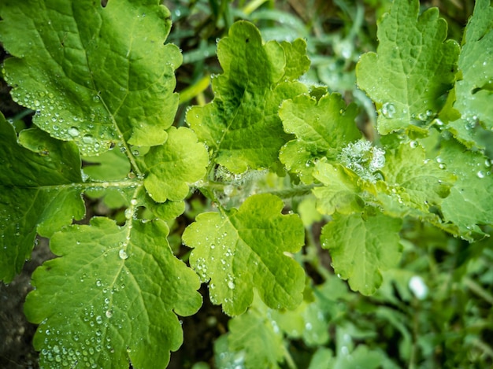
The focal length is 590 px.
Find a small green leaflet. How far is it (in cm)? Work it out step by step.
Location: (250, 98)
Edge pixels: (229, 169), (268, 42)
Apparent span = √((268 − 229)² + (169 − 42)²) = 133 px
Actual span ≈ 3.9 cm
Depth = focal length × actual span / apparent span = 590 × 3.9 / 133 = 17.3 cm
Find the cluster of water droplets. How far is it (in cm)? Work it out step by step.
Location: (363, 160)
Edge pixels: (342, 148), (379, 169)
Apparent span = √((379 − 342)² + (169 − 148)²) = 43 px
Actual span ≈ 1.3 cm
Depth = focal length × actual span / apparent span = 590 × 1.3 / 43 = 17.8 cm
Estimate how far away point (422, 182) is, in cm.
16.9
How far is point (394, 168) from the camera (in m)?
0.17
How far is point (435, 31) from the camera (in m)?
0.17
